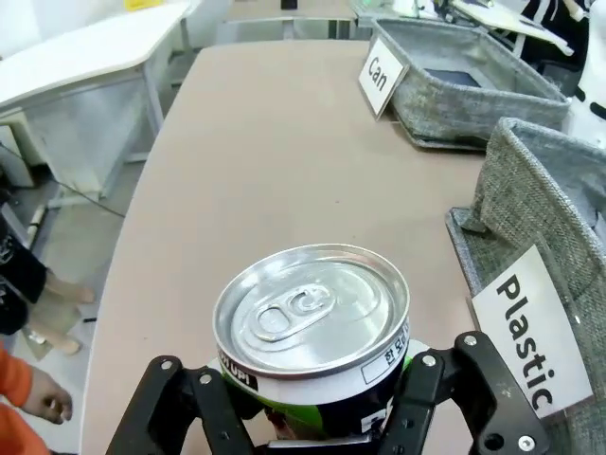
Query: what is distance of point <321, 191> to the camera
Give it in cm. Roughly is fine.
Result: The estimated depth of point <321, 191> from the camera is 33 cm.
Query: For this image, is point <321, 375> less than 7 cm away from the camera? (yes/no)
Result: no
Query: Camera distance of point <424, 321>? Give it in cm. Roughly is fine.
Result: Looking through the camera, point <424, 321> is about 24 cm away.
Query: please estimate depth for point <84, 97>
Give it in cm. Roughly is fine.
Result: The estimated depth of point <84, 97> from the camera is 134 cm.
